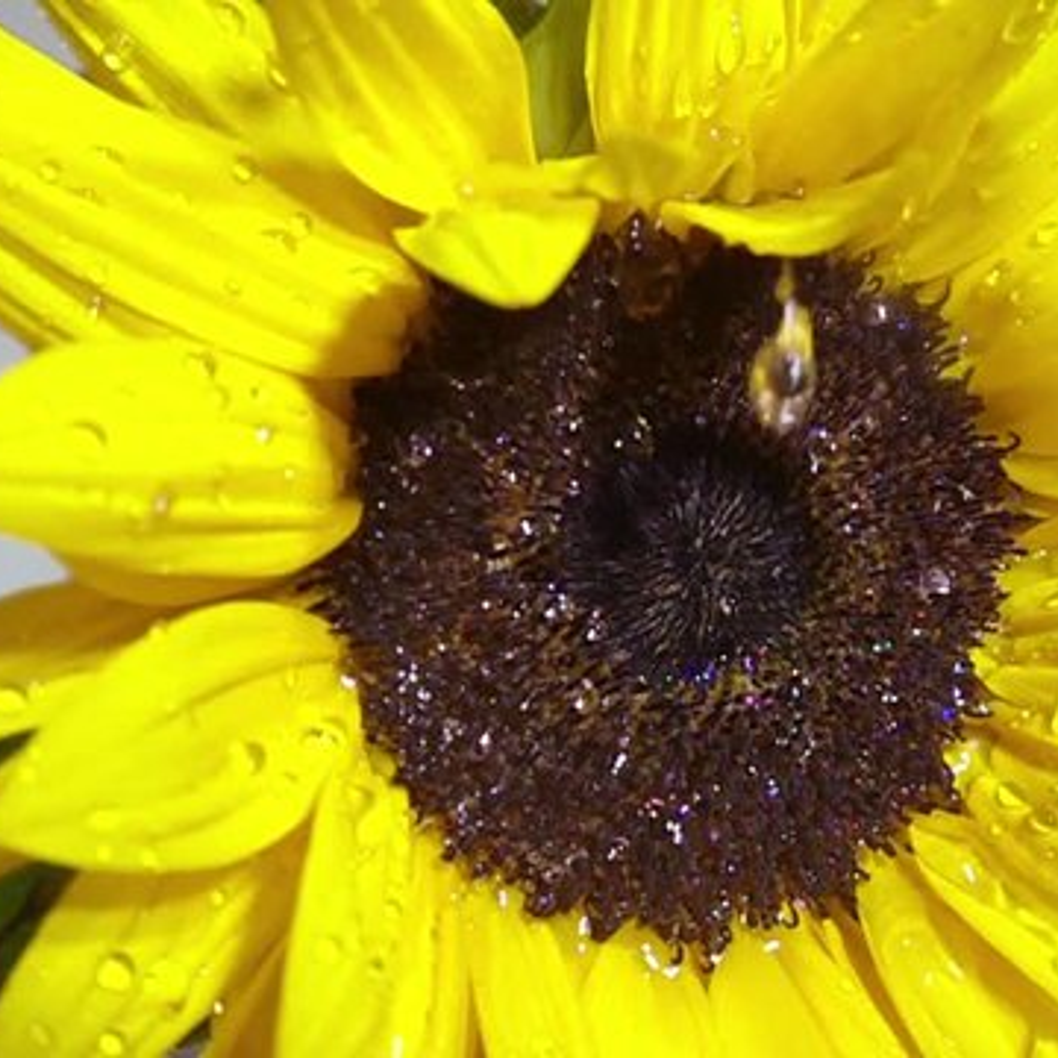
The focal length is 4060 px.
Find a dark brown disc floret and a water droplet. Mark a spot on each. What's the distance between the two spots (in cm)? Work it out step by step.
Dark brown disc floret: pixel (668, 586), depth: about 36.7 cm
Water droplet: pixel (786, 368), depth: about 35.8 cm
Offset across the image: about 2.2 cm
Depth offset = 36.7 - 35.8 = 0.9 cm
Straight-line distance = sqrt(offset across the image^2 + depth offset^2) = sqrt(2.2^2 + 0.9^2) = 2.4 cm
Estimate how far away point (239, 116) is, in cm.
32.1
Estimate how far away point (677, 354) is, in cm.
35.5
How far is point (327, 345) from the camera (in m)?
0.33
